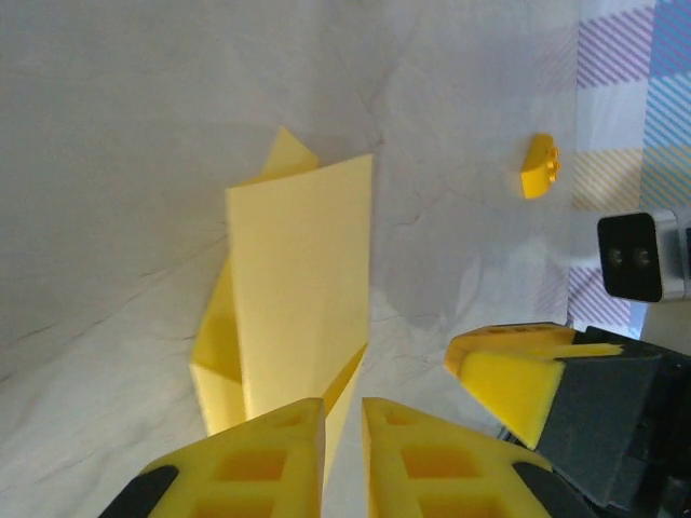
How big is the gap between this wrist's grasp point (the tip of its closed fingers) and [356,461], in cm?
14.3

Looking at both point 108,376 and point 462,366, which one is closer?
point 108,376

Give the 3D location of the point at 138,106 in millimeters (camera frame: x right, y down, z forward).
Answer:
(-56, -43, 116)

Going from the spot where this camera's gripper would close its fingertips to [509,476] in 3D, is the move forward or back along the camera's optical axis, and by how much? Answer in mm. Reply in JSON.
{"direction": "back", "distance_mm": 33}

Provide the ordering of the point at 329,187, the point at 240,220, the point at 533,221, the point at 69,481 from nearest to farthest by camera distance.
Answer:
the point at 69,481 → the point at 240,220 → the point at 329,187 → the point at 533,221

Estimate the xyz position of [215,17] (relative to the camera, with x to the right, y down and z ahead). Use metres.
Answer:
(-0.039, -0.077, 0.132)

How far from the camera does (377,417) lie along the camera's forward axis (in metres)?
0.08

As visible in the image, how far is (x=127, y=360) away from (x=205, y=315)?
0.03 meters

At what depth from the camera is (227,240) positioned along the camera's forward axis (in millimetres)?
143

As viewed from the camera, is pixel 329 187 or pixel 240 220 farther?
pixel 329 187

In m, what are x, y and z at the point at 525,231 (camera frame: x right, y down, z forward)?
(0.187, -0.029, 0.425)

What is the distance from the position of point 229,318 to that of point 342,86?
110mm

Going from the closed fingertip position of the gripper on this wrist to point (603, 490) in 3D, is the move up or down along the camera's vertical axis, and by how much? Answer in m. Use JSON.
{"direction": "down", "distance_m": 0.051}

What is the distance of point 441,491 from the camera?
0.06 meters

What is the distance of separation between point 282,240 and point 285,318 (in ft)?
0.10

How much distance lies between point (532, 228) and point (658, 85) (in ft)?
0.99

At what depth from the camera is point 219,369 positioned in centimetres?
14.5

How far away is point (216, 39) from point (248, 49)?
0.01 metres

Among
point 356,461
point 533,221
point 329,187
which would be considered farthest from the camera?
point 533,221

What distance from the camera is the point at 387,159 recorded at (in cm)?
21.6

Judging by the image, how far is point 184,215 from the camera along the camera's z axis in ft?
0.43

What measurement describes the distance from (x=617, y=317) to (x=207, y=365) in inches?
27.03

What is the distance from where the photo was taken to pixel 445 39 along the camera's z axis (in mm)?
255

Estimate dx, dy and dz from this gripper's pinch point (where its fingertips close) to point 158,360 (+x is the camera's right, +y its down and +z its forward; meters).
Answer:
(-0.056, -0.005, 0.035)

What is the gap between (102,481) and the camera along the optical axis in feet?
0.38

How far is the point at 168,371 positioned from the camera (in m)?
0.13

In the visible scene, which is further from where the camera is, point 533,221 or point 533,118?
point 533,221
